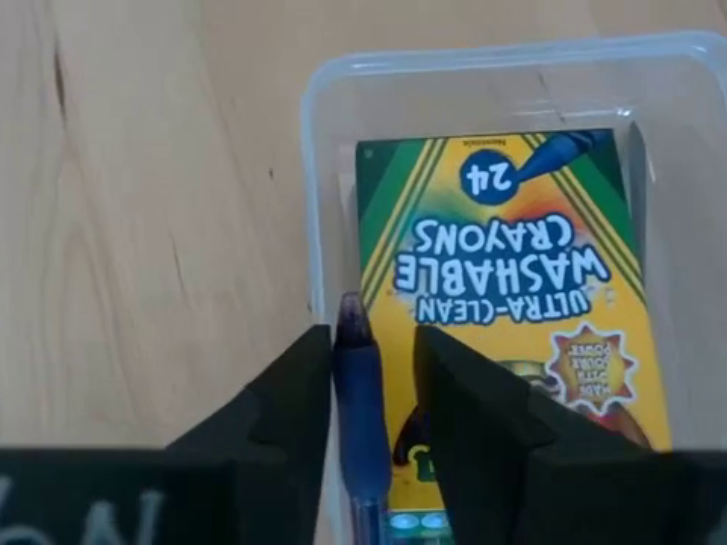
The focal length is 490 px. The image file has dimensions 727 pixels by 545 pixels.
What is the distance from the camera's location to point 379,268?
12.1 centimetres

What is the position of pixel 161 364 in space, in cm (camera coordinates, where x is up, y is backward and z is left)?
(-3.0, -15.3, 6.5)

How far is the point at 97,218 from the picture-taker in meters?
0.160

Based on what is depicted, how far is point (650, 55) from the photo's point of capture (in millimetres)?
185

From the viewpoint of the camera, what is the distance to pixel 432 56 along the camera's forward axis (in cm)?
17.9

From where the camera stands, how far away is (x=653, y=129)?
18.0 centimetres

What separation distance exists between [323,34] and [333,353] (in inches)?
4.99

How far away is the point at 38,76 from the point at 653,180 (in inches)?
8.69

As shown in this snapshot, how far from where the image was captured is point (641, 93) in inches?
7.17

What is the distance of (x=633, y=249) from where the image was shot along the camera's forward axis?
0.121 metres

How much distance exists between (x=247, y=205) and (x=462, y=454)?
11.2cm

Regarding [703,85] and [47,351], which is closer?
[47,351]

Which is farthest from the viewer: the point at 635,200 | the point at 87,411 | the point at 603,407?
the point at 635,200

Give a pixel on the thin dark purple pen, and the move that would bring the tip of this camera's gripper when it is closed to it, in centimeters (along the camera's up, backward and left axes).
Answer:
(352,377), offset (-0.4, 0.5, 0.6)

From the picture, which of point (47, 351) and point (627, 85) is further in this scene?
point (627, 85)

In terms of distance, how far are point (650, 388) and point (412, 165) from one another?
0.248ft

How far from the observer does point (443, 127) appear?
0.174 metres

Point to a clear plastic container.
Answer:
[318, 180]

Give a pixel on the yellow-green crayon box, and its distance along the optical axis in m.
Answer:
(515, 259), 0.120 m

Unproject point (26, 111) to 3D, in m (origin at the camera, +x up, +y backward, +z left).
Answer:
(0.057, -0.165, 0.120)
